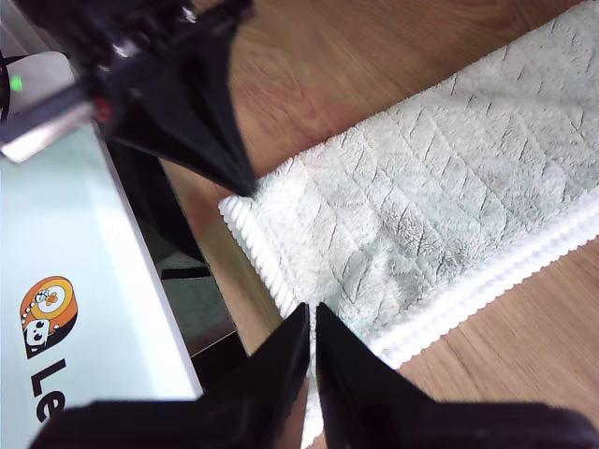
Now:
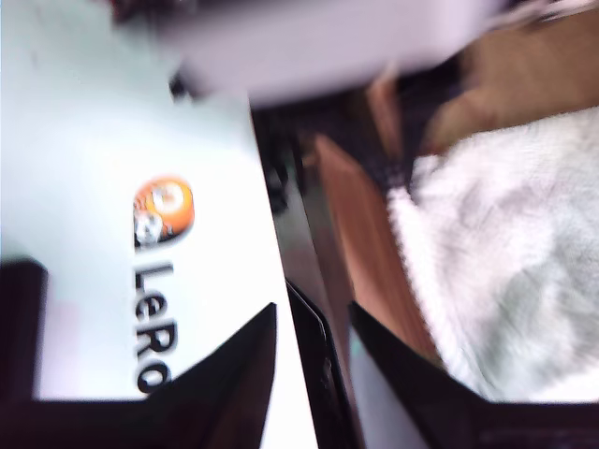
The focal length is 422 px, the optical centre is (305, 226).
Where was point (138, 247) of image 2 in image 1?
[30, 353]
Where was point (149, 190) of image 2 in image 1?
[33, 297]
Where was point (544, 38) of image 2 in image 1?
[355, 54]
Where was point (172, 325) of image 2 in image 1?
hidden
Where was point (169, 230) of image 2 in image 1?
[56, 326]
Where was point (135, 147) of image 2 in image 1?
[14, 261]
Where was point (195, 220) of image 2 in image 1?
[78, 310]
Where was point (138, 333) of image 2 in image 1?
hidden
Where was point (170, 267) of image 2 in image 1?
[62, 362]
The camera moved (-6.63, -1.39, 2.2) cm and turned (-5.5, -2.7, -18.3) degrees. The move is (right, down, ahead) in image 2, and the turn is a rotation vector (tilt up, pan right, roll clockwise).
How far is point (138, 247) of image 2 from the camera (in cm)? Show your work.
In image 1: (30, 353)
Lens distortion: small
Without the rotation = (30, 353) rotated by (5.5, 2.7, 18.3) degrees = (42, 223)
Shift in x = 42 - 138 = -96 px
Pixels from centre = 42 - 305 = -263 px
Depth = (focal length * move right - pixels from centre * move ahead) / shift = (422 * (-6.63) - (-263) * 2.2) / (-96) = (-2797.86 - (-578.6)) / (-96) = -2219.26 / (-96) = 23.1 cm
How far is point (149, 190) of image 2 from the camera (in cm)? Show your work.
In image 1: (33, 297)
Lens distortion: small
Without the rotation = (33, 297) rotated by (5.5, 2.7, 18.3) degrees = (59, 172)
Shift in x = 59 - 149 = -90 px
Pixels from centre = 59 - 305 = -246 px
Depth = (focal length * move right - pixels from centre * move ahead) / shift = (422 * (-6.63) - (-246) * 2.2) / (-90) = (-2797.86 - (-541.2)) / (-90) = -2256.66 / (-90) = 25.1 cm
